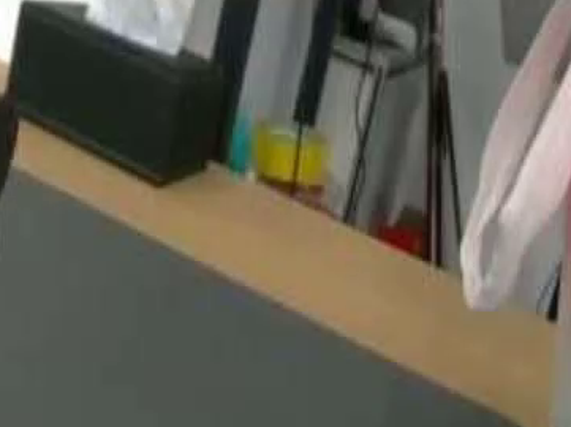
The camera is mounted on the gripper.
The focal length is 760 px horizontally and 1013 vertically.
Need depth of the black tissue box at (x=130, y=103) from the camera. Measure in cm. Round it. 79
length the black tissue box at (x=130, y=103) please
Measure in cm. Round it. 23
